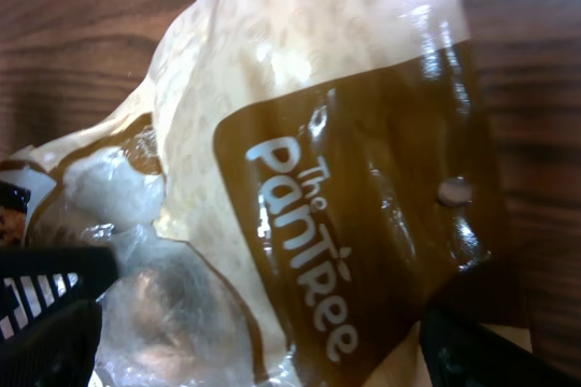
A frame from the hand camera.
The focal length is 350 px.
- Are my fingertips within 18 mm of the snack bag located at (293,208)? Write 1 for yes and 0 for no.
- 0
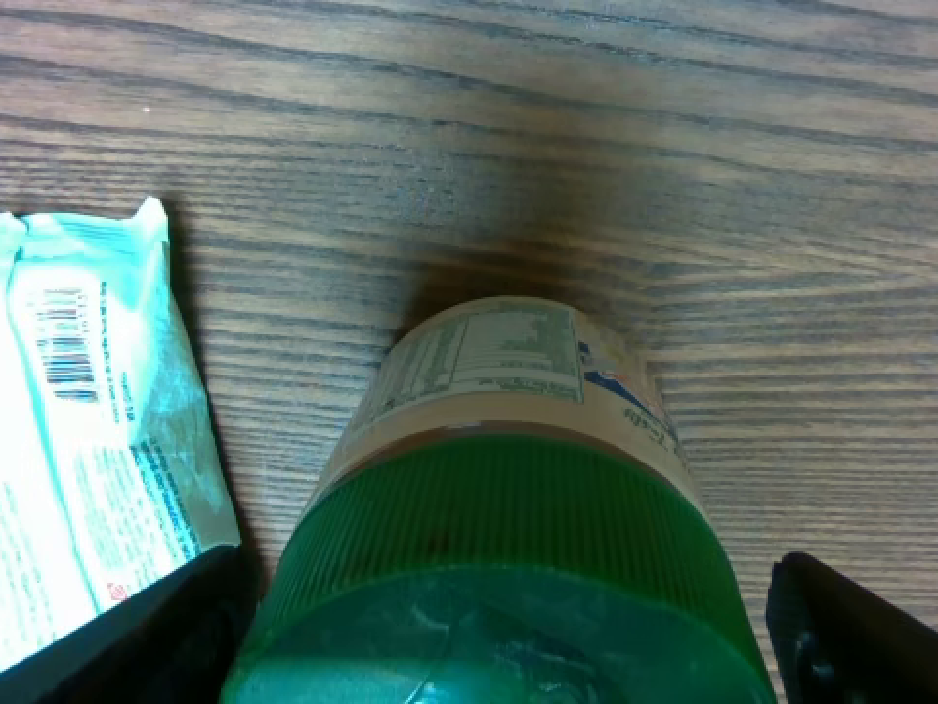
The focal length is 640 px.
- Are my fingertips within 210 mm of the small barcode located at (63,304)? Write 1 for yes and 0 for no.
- 1
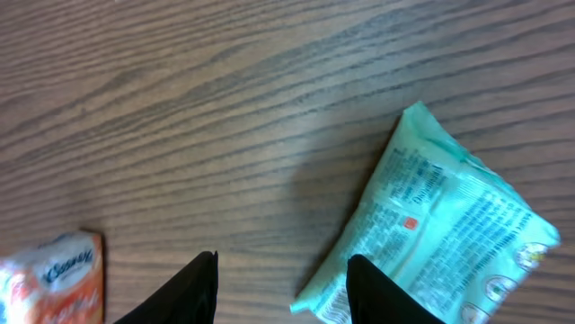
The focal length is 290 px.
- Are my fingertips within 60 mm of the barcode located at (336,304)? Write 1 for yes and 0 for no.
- 0
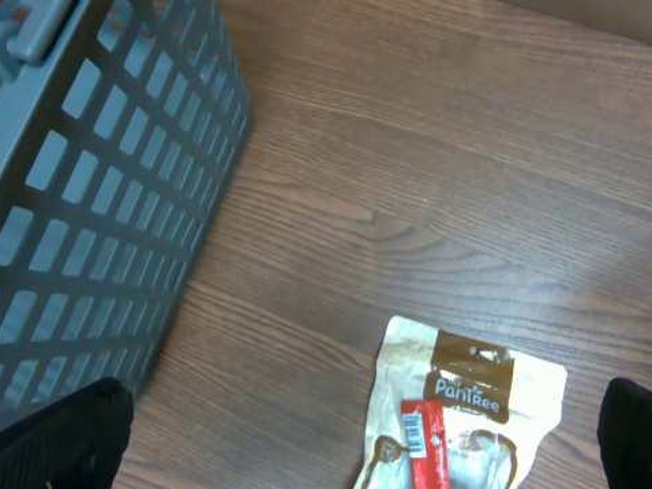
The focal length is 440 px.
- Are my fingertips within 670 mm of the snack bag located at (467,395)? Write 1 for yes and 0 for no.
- 1
